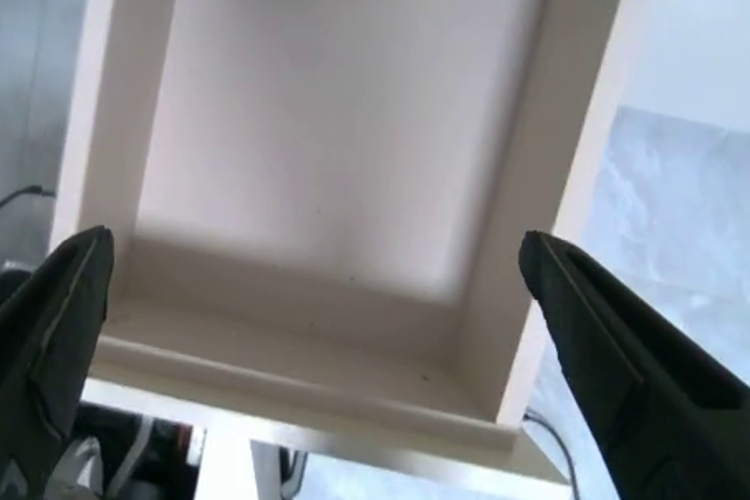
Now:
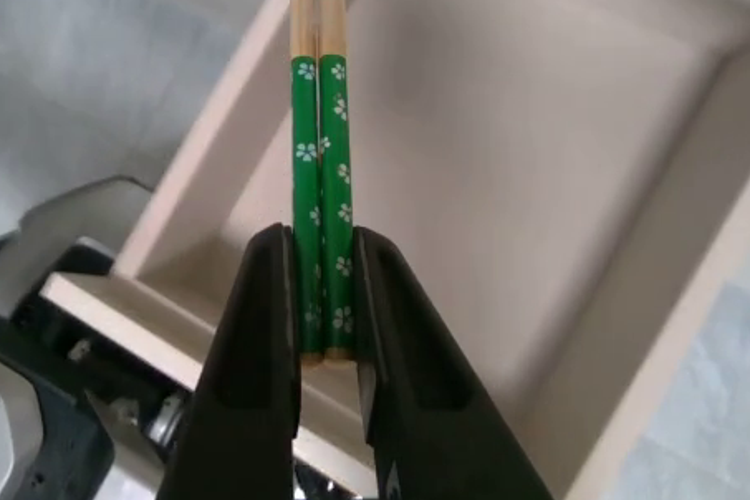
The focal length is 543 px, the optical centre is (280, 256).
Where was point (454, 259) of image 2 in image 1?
[366, 188]
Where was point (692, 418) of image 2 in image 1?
[619, 236]
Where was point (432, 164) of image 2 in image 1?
[319, 101]
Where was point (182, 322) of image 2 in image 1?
[126, 348]
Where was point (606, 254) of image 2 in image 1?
[504, 143]
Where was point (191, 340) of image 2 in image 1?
[139, 365]
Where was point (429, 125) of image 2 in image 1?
[304, 61]
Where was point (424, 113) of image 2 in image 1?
[296, 51]
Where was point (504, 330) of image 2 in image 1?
[429, 241]
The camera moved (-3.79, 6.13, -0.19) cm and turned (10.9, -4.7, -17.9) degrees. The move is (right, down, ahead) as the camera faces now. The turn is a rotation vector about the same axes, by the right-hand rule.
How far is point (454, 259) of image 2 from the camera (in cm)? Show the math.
Same point in image 1: (366, 188)
Lens distortion: small
With the camera's turn undone = (366, 188) rotated by (-10.9, 4.7, 17.9) degrees = (413, 327)
Shift in y = 327 - 259 = 68 px
Pixels from centre = 327 - 256 = 71 px
Depth = (focal length * move down - pixels from centre * move ahead) / shift = (543 * 6.13 - 71 * (-0.19)) / 68 = (3328.59 - (-13.49)) / 68 = 3342.08 / 68 = 49.1 cm
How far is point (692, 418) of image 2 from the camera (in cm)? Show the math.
Same point in image 1: (619, 236)
Lens distortion: small
With the camera's turn undone = (619, 236) rotated by (-10.9, 4.7, 17.9) degrees = (668, 463)
Shift in y = 463 - 418 = 45 px
Pixels from centre = 463 - 256 = 207 px
Depth = (focal length * move down - pixels from centre * move ahead) / shift = (543 * 6.13 - 207 * (-0.19)) / 45 = (3328.59 - (-39.33)) / 45 = 3367.92 / 45 = 74.8 cm
